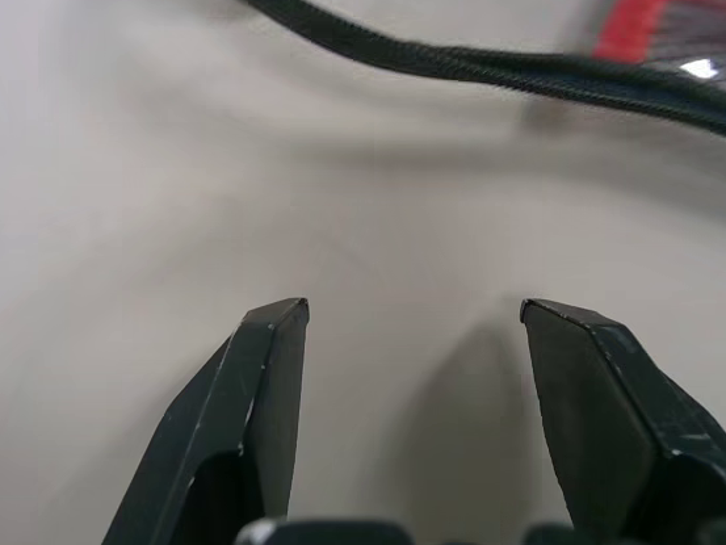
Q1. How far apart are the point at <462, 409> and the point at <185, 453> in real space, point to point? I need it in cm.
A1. Around 7.1 centimetres

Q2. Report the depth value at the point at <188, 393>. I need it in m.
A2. Around 0.068 metres

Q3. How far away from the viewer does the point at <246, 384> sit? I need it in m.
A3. Around 0.067 metres

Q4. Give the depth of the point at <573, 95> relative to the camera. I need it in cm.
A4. Around 12.4 centimetres

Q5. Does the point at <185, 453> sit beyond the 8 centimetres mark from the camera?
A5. No

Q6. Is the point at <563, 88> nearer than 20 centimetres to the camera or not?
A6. Yes

